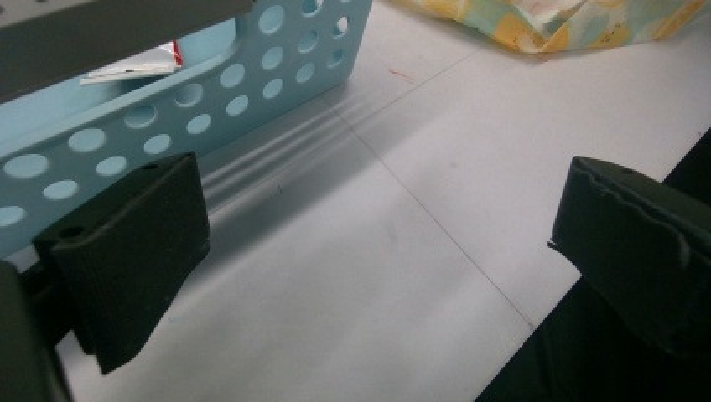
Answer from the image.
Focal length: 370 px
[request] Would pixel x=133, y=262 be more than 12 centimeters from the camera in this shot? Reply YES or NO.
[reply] NO.
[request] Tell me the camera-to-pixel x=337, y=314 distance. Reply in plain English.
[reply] Around 12.8 centimeters.
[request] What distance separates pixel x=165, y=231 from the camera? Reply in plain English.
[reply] It's roughly 7.0 centimeters from the lens.
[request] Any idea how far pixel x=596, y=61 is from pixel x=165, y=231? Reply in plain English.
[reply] Around 23.7 centimeters.
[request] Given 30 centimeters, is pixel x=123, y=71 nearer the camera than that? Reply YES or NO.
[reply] YES.
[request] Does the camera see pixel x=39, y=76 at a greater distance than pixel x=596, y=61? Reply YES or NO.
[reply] NO.
